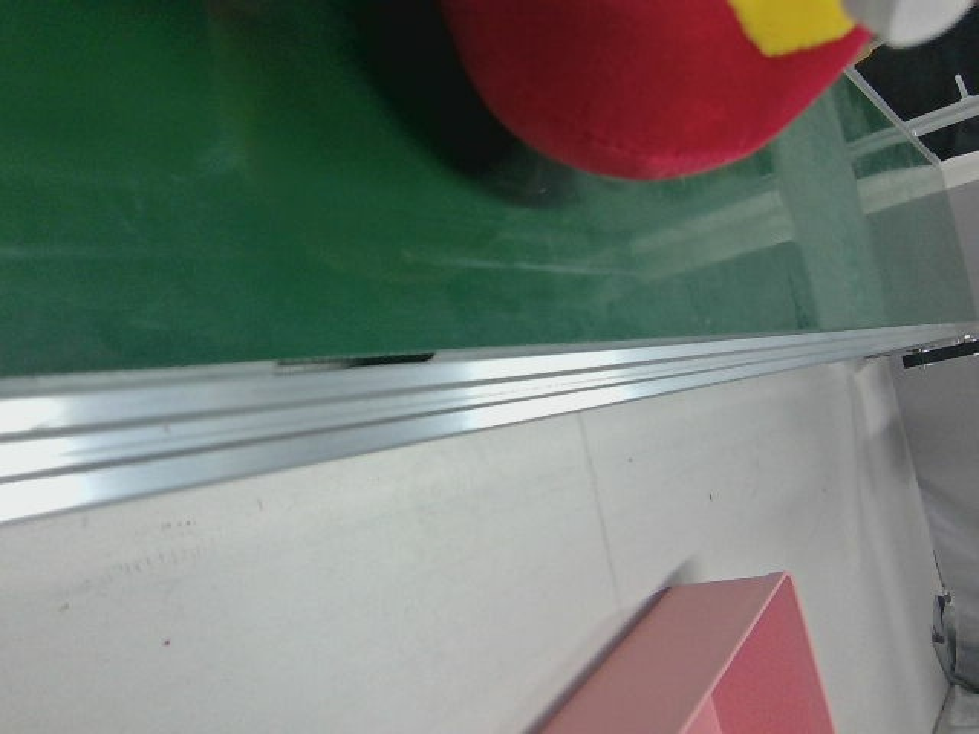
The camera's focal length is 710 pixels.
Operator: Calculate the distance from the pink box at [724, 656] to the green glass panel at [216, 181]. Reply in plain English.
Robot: roughly 46.2 cm
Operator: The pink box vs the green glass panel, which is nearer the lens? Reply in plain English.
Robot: It looks like the green glass panel is nearer.
